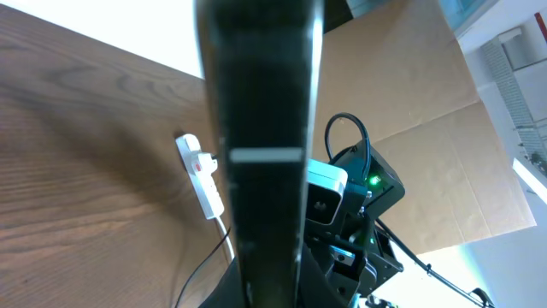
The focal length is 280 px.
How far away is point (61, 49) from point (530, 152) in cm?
376.5

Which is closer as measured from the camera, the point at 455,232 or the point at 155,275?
the point at 155,275

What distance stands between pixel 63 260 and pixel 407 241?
921 millimetres

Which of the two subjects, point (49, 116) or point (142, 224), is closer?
point (49, 116)

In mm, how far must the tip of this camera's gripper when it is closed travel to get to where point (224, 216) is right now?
654

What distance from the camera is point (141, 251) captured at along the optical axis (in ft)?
1.463

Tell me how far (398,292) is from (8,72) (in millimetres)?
565

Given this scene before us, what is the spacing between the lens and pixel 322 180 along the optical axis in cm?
18.7

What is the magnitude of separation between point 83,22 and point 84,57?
61 millimetres

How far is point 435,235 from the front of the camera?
89.2 cm

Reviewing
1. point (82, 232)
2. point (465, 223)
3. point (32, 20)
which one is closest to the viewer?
point (82, 232)

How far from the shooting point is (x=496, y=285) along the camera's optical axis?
3.074 metres

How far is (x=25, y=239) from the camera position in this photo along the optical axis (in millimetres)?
310

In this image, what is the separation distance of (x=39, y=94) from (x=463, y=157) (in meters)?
1.029

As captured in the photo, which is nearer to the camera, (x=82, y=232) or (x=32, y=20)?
(x=82, y=232)

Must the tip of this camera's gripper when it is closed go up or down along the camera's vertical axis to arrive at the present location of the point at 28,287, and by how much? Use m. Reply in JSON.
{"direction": "down", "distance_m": 0.110}

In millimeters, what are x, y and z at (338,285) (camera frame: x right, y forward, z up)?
(54, 235, -111)

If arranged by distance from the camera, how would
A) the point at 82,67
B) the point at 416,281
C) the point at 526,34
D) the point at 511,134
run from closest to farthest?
the point at 416,281 < the point at 82,67 < the point at 526,34 < the point at 511,134

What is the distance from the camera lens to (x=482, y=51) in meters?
2.859

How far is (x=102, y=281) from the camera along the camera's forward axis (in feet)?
1.221

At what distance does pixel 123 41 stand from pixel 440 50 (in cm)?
87.7

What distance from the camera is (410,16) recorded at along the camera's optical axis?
0.868 metres

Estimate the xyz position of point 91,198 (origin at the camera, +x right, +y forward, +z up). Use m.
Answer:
(-0.268, 0.402, -0.064)

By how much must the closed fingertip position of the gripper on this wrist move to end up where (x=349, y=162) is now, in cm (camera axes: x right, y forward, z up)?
(7.5, 18.4, 2.6)

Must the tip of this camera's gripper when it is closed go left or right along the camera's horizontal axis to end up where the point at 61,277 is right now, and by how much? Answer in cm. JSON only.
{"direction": "left", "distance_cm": 25.5}

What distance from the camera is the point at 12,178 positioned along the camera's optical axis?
32.0 centimetres

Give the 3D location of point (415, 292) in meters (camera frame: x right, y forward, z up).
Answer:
(0.165, 0.323, -0.162)
